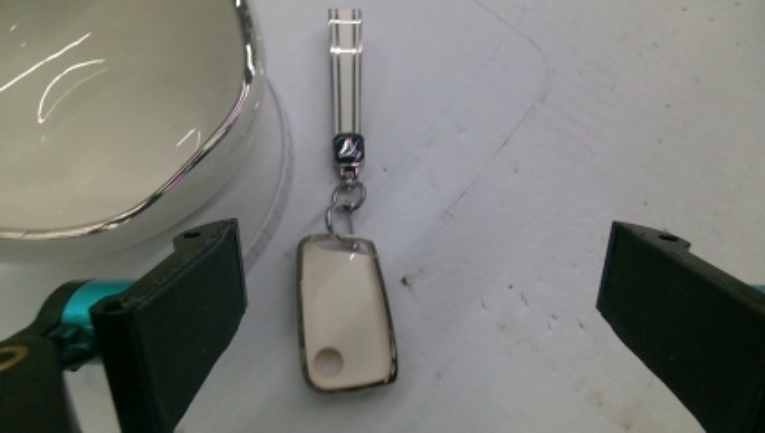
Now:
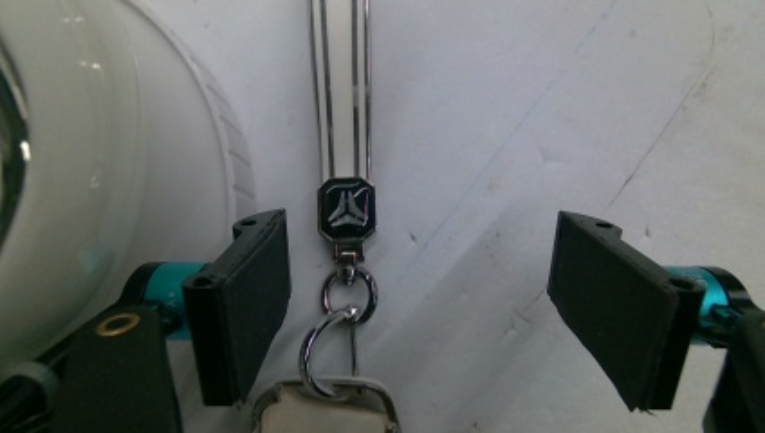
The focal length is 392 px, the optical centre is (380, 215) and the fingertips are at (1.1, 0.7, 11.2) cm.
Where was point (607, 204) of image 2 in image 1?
[493, 155]
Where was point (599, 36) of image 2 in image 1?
[488, 69]
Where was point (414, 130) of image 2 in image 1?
[385, 113]
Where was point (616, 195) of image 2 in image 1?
[498, 151]
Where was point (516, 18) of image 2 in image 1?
[442, 58]
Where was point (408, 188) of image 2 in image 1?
[382, 143]
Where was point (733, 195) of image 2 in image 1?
[561, 153]
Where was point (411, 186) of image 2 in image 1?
[384, 142]
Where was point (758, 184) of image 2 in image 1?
[573, 148]
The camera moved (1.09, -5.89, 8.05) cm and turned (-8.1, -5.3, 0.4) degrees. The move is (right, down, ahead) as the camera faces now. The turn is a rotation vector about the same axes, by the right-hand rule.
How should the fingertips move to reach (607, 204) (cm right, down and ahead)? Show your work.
Same point in image 1: (493, 155)
Lens distortion: small
Corrected for the turn = (493, 155) rotated by (8.1, 5.3, -0.4) degrees = (537, 93)
Disparity in y = 93 - 204 = -111 px
Pixels from centre = 93 - 215 = -122 px
Depth = (focal length * move down - pixels from centre * move ahead) / disparity = (392 * (-5.89) - (-122) * 8.05) / (-111) = (-2308.88 - (-982.1)) / (-111) = -1326.78 / (-111) = 12.0 cm
Right of the camera = (x - centre x) * depth / focal length = (607 - 380) * 12.0 / 392 = 6.9 cm
Down from the camera = (y - centre y) * depth / focal length = (204 - 215) * 12.0 / 392 = -0.3 cm
From the fingertips = (right, down, depth) - fingertips = (6.9, -0.3, 12.0) - (1.1, 0.7, 11.2) = (5.8, -1.0, 0.8) cm
Between the fingers? no
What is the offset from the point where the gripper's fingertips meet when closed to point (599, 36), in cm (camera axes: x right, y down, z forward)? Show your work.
Same point in image 1: (488, 69)
Lens distortion: small
Corrected for the turn = (488, 69) rotated by (8.1, 5.3, -0.4) degrees = (536, -5)
Disparity in x = 536 - 599 = -63 px
Pixels from centre = 536 - 380 = 156 px
Depth = (focal length * move right - pixels from centre * move ahead) / disparity = (392 * 1.09 - 156 * 8.05) / (-63) = (427.28 - 1255.8) / (-63) = -828.52 / (-63) = 13.2 cm
Right of the camera = (x - centre x) * depth / focal length = (599 - 380) * 13.2 / 392 = 7.4 cm
Down from the camera = (y - centre y) * depth / focal length = (36 - 215) * 13.2 / 392 = -6.0 cm
From the fingertips = (right, down, depth) - fingertips = (7.4, -6.0, 13.2) - (1.1, 0.7, 11.2) = (6.3, -6.7, 2.0) cm
Between the fingers? no
